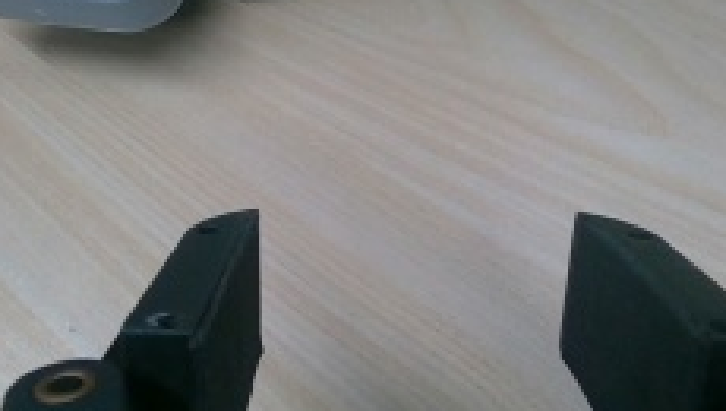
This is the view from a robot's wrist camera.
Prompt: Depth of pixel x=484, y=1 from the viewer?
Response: roughly 20.1 centimeters

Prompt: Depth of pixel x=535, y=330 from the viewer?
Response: roughly 14.7 centimeters

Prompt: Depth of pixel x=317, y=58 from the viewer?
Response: roughly 19.6 centimeters

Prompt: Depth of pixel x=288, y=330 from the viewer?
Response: roughly 15.2 centimeters

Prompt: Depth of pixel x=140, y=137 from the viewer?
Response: roughly 18.7 centimeters

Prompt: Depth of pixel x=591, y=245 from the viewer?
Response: roughly 9.4 centimeters

